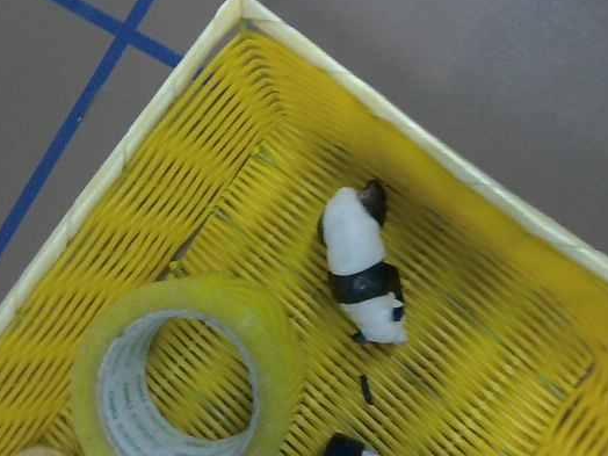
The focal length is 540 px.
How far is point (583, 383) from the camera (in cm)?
27.1
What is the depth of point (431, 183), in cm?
27.0
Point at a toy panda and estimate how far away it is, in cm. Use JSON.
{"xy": [364, 282], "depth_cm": 26.1}
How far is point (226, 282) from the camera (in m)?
0.283
